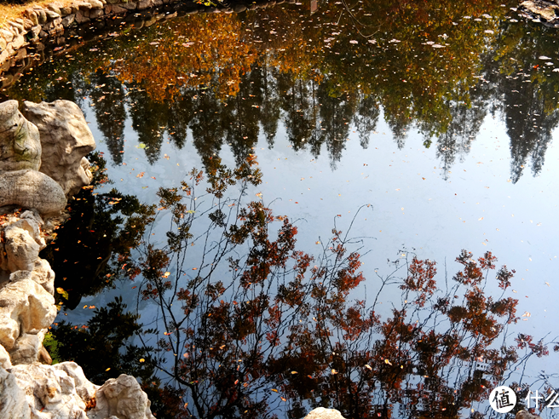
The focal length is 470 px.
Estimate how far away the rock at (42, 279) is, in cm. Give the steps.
Edges: (38, 257), (53, 296)
True size ≈ 42.5 cm
Size in pixels = √((53 − 38)² + (296 − 257)²) = 42 px
Distance from the camera = focal length × true size / size in pixels = 470 × 42.5 / 42 = 475.6 cm
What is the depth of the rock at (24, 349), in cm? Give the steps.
Edges: (7, 350), (39, 350)
True size ≈ 26.2 cm
Size in pixels = 39 − 7 = 32 px
Distance from the camera = focal length × true size / size in pixels = 470 × 26.2 / 32 = 384.8 cm
